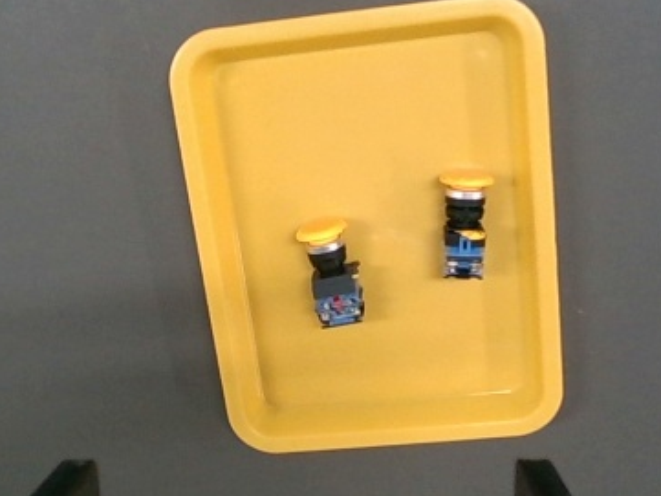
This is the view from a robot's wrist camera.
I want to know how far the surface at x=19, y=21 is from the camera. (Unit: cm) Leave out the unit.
53.9
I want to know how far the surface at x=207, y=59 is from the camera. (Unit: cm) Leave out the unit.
51.1
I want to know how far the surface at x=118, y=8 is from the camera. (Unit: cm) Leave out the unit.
53.0
